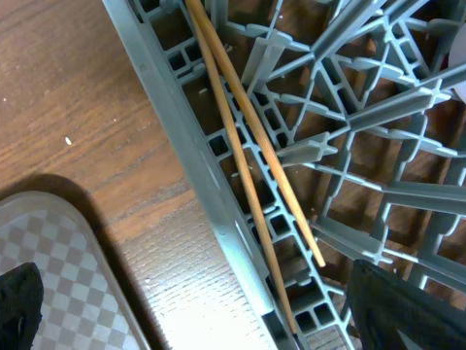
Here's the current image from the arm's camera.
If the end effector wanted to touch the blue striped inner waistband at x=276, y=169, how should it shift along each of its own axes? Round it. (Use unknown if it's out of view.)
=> unknown
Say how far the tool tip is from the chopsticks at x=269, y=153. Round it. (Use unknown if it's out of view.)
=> about 0.13 m
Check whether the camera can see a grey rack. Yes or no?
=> yes
